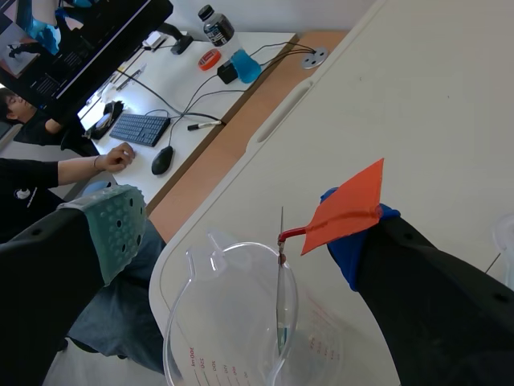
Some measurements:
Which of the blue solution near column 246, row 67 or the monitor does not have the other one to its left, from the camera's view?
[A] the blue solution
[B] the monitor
[B]
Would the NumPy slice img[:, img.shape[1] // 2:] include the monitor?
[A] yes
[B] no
[B]
